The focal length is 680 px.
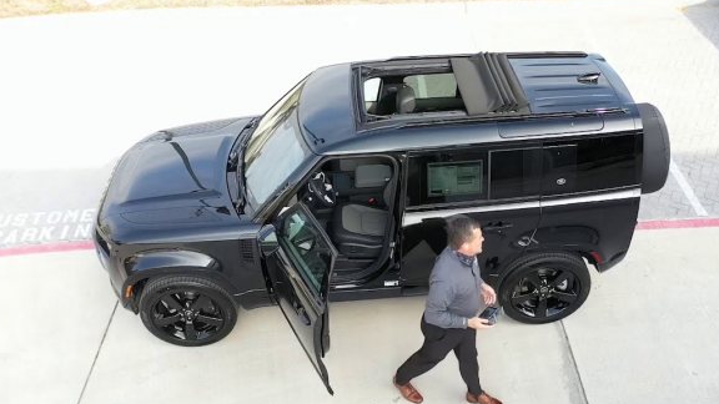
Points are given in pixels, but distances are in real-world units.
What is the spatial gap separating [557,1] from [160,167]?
872 cm

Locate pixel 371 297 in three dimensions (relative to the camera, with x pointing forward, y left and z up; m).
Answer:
(5.82, -0.10, -0.81)

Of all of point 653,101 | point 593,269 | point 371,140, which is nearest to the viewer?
point 371,140

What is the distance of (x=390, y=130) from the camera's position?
5.17 meters

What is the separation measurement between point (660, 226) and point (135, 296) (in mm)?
5255

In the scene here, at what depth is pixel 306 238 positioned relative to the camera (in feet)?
17.1

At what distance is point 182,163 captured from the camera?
621 cm

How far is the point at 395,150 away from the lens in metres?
5.14

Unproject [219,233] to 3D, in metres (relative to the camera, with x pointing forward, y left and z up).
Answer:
(5.45, 1.11, -0.25)

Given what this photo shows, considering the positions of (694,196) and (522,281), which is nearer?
(522,281)

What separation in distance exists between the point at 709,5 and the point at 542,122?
8716mm

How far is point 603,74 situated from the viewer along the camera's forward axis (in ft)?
19.1

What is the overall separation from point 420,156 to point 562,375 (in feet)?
7.32

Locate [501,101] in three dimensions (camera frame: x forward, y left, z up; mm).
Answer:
(5365, -1118, 793)

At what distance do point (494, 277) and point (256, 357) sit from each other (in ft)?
7.14

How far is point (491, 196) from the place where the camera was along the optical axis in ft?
17.6

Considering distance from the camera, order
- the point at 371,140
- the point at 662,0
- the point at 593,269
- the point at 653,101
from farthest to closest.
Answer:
the point at 662,0 → the point at 653,101 → the point at 593,269 → the point at 371,140

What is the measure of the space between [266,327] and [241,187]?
1350 millimetres

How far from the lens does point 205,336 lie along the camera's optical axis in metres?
6.01

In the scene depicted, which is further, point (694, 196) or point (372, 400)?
point (694, 196)

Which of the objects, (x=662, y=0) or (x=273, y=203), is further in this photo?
(x=662, y=0)

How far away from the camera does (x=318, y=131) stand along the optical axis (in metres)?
5.40

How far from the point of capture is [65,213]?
25.7ft
